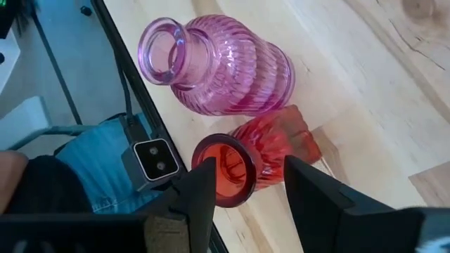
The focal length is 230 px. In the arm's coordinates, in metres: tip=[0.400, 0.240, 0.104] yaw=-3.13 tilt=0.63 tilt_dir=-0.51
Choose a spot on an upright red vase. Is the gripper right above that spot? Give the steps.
Upright red vase: at (271, 152)
Where the gripper would land: (252, 166)
Offset right in the image ≈ -0.003 m
Offset up in the image ≈ 0.002 m
Image right, in the arm's axes = (cos(yaw), sin(yaw)) = (cos(-3.13), sin(-3.13)) = (-1.000, -0.012)
Image up, in the arm's axes = (-sin(yaw), cos(yaw)) = (0.012, -1.000)
Move = offset right · image right + offset up · image up = -0.003 · (-1.000, -0.012) + 0.002 · (0.012, -1.000) = (0.003, -0.002) m
Target = tip + move = (0.400, 0.240) + (0.003, -0.002) = (0.403, 0.238) m
Distance to move = √(0.003² + (-0.002)²) = 0.004 m
Lined up (within 0.02 m)? 0.004 < 0.02, so yes
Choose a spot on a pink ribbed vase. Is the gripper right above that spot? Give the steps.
Pink ribbed vase: at (218, 63)
Where the gripper would land: (252, 166)
Offset right in the image ≈ -0.020 m
Offset up in the image ≈ 0.051 m
Image right, in the arm's axes = (cos(yaw), sin(yaw)) = (cos(-3.13), sin(-3.13)) = (-1.000, -0.012)
Image up, in the arm's axes = (-sin(yaw), cos(yaw)) = (0.012, -1.000)
Move = offset right · image right + offset up · image up = -0.020 · (-1.000, -0.012) + 0.051 · (0.012, -1.000) = (0.021, -0.051) m
Target = tip + move = (0.400, 0.240) + (0.021, -0.051) = (0.421, 0.189) m
Distance to move = √(0.021² + (-0.051)²) = 0.055 m
Lined up (within 0.02 m)? 0.055 ≥ 0.02, so no
